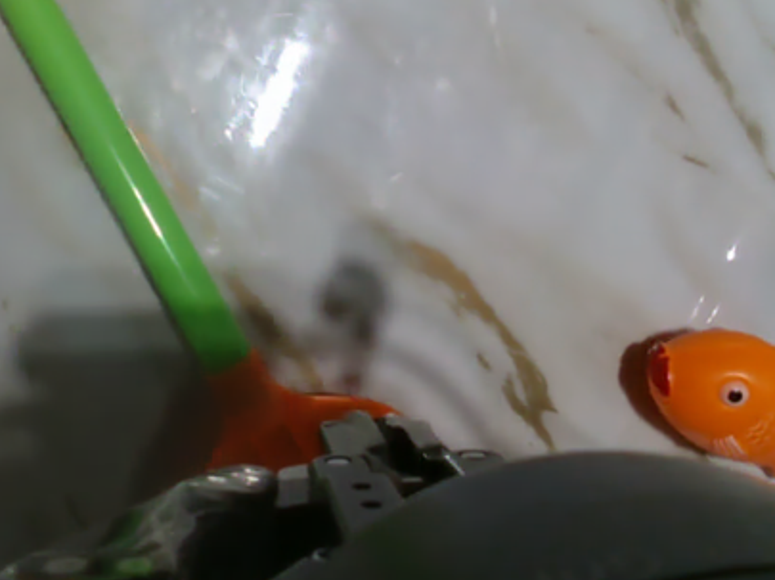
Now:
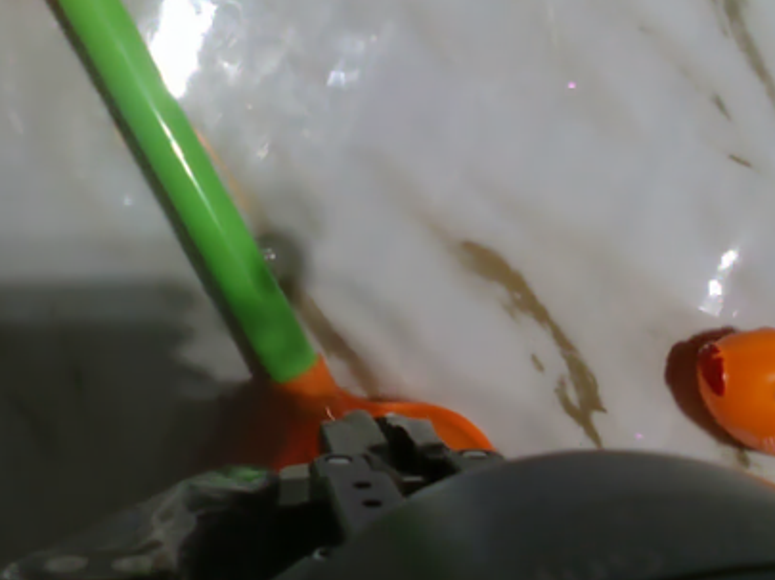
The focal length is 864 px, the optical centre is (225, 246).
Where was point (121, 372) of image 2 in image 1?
[69, 364]
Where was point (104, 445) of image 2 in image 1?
[53, 434]
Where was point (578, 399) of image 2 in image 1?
[527, 397]
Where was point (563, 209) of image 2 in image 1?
[509, 210]
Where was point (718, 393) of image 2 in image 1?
[664, 393]
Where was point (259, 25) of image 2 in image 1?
[202, 32]
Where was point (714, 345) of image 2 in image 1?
[662, 346]
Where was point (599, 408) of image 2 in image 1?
[550, 408]
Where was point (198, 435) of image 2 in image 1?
[144, 427]
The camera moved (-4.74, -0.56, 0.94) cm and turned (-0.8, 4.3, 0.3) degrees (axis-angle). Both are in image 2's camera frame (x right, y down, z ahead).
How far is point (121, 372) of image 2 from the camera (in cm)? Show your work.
Same point in image 1: (69, 364)
Lens distortion: small
Without the rotation = (69, 364) rotated by (0.8, -4.3, -0.3) degrees = (2, 355)
Parallax in x = 2 - 121 = -119 px
Pixels from centre = 2 - 225 = -223 px
Depth = (focal length * move right - pixels from centre * move ahead) / parallax = (864 * (-4.74) - (-223) * 0.94) / (-119) = (-4095.36 - (-209.62)) / (-119) = -3885.74 / (-119) = 32.7 cm
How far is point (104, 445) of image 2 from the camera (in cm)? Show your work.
Same point in image 1: (53, 434)
Lens distortion: small
Without the rotation = (53, 434) rotated by (0.8, -4.3, -0.3) degrees = (-14, 426)
Parallax in x = -14 - 104 = -118 px
Pixels from centre = -14 - 225 = -239 px
Depth = (focal length * move right - pixels from centre * move ahead) / parallax = (864 * (-4.74) - (-239) * 0.94) / (-118) = (-4095.36 - (-224.66)) / (-118) = -3870.7 / (-118) = 32.8 cm
